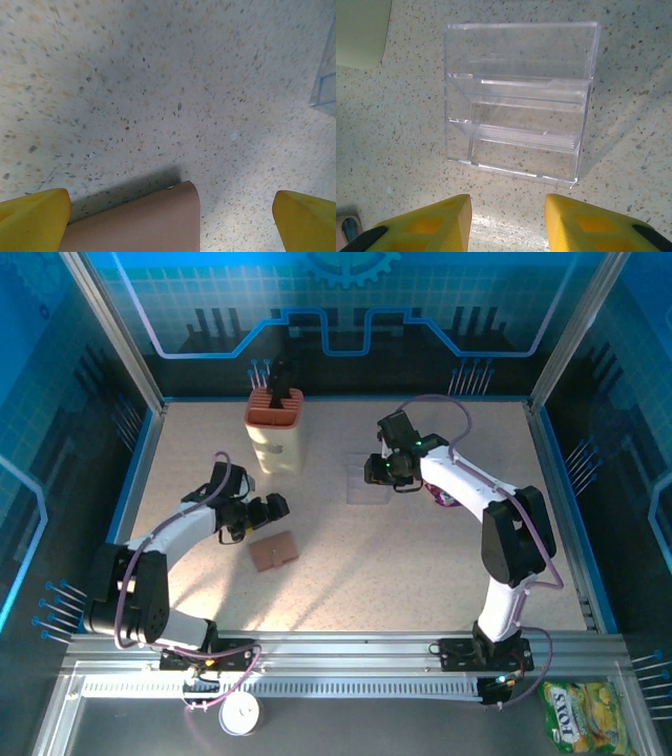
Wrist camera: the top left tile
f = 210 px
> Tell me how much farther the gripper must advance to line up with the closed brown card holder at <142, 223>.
2.2 centimetres
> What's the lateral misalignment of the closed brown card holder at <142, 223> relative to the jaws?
1.9 centimetres to the left
